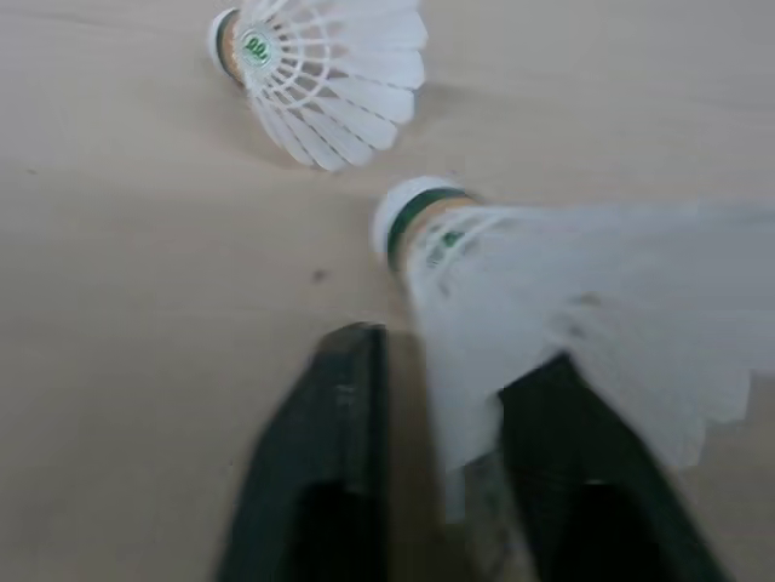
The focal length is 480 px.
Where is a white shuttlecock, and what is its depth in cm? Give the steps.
Position in the image: (329, 72)
Edge pixels: (244, 85), (420, 85)
Apparent size = 420 − 244 = 176 px
Actual size ≈ 6.0 cm
Distance from the camera = focal length × actual size / apparent size = 480 × 6.0 / 176 = 16.4 cm
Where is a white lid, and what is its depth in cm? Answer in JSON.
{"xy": [407, 190], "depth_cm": 12.3}
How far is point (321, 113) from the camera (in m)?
0.157
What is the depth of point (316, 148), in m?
0.158
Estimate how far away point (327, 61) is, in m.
0.155
